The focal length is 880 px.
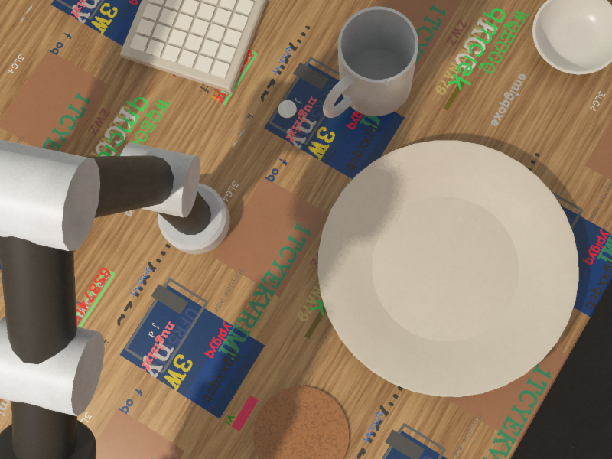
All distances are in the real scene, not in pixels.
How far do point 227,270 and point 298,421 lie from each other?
17.2 cm

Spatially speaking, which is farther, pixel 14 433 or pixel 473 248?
pixel 473 248

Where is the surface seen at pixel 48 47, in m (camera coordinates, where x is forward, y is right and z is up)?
(0.978, -0.287, 0.203)

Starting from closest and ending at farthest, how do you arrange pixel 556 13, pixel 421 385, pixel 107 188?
pixel 107 188
pixel 421 385
pixel 556 13

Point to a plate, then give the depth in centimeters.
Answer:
(448,268), 90.5 centimeters

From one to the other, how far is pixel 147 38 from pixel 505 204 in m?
0.423

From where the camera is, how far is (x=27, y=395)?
0.541m

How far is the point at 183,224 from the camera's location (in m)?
0.839

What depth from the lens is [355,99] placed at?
2.981ft

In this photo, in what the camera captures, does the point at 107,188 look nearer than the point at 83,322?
Yes

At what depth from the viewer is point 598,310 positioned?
1652 millimetres

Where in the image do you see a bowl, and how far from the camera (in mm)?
(574, 34), 943 mm

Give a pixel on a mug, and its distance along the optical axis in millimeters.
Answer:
(374, 56), 951 millimeters

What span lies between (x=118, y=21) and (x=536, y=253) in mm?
521

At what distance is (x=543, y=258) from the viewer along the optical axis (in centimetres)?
89.3

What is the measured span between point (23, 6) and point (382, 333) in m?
0.543

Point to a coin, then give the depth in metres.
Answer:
(287,109), 0.948 metres

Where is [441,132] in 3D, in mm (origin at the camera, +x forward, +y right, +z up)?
(935, 144, 103)

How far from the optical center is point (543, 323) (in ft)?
2.873

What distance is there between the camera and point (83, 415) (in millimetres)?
902

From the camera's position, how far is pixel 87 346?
0.545m
